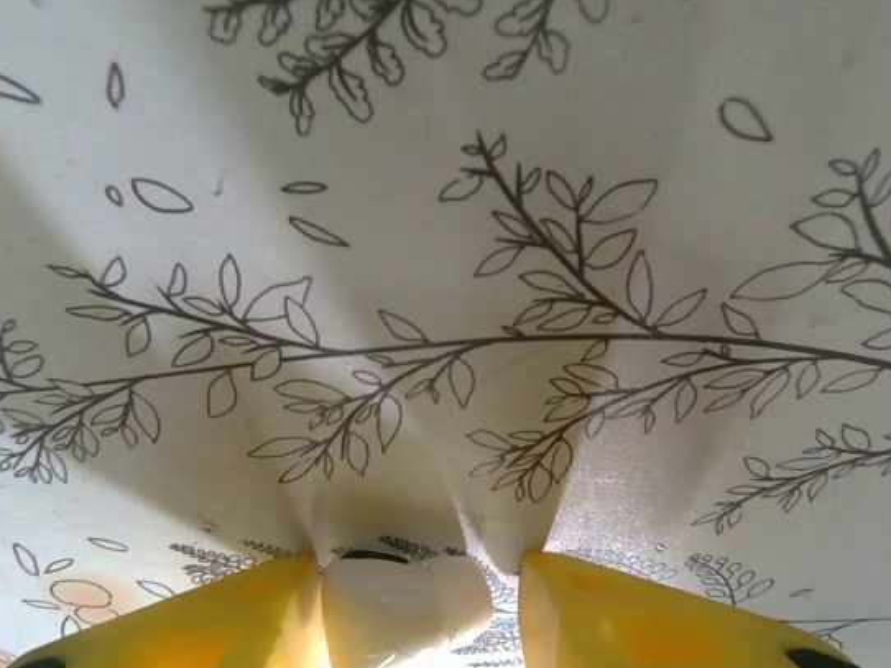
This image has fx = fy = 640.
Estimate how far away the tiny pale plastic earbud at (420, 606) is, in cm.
8.8
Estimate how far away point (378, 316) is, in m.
0.064
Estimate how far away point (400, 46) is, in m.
0.049
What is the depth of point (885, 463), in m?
0.078
